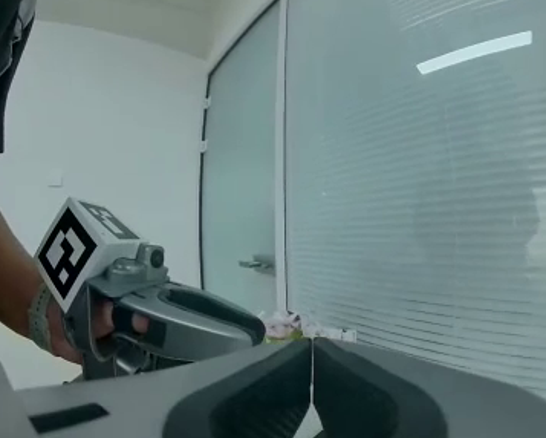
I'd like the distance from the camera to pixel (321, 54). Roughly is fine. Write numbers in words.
six hundred eighty-six millimetres
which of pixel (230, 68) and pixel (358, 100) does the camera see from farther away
pixel (230, 68)
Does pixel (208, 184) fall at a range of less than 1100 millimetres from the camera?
no
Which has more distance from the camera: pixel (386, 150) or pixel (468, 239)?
pixel (386, 150)
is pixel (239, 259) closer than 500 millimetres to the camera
no
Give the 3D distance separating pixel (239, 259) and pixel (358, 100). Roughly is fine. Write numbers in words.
eight hundred fifty-one millimetres
